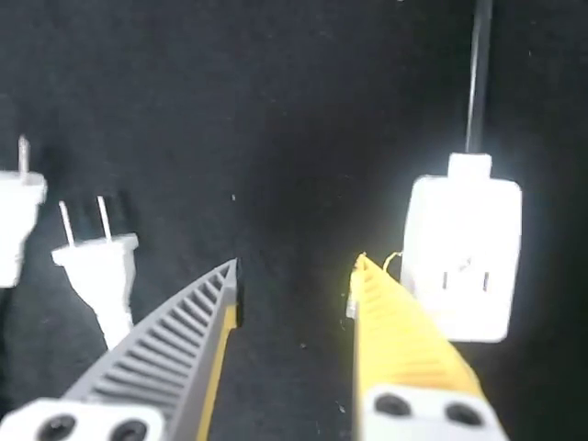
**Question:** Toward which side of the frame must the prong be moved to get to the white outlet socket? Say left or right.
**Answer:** Right

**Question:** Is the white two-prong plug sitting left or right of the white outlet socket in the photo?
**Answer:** Left

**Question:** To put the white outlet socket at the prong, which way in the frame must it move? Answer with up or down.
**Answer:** Up

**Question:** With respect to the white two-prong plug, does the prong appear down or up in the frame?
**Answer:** Up

